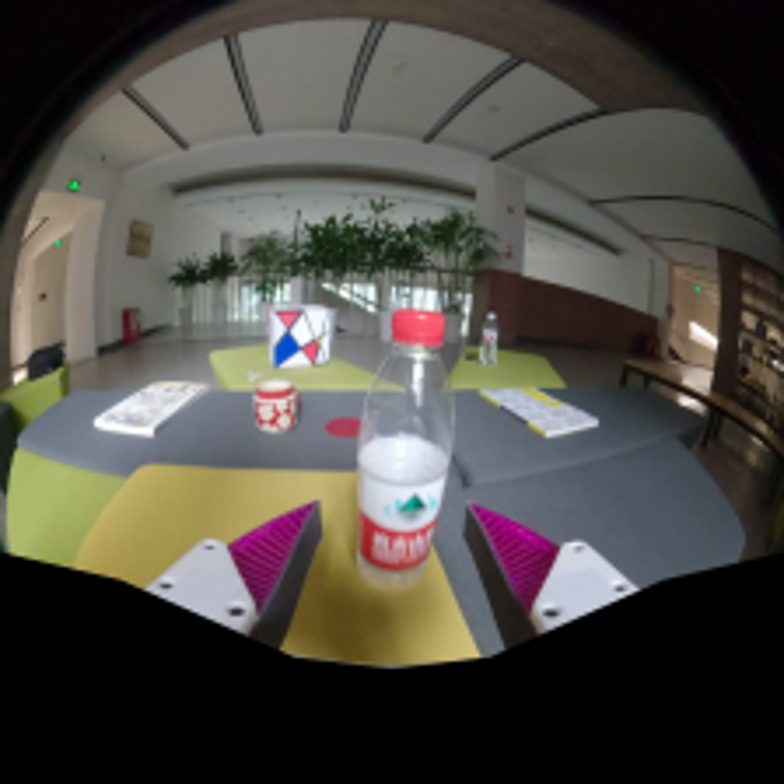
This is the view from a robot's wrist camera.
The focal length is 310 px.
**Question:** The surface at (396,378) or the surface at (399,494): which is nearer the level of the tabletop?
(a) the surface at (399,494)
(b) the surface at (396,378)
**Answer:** a

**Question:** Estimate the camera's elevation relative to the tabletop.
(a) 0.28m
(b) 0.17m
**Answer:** a

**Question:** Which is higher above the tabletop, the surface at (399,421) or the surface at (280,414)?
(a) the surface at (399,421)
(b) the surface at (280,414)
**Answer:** a

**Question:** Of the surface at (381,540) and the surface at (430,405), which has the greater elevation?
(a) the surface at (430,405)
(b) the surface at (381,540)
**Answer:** a

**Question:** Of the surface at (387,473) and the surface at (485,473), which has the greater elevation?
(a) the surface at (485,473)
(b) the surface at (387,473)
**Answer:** b

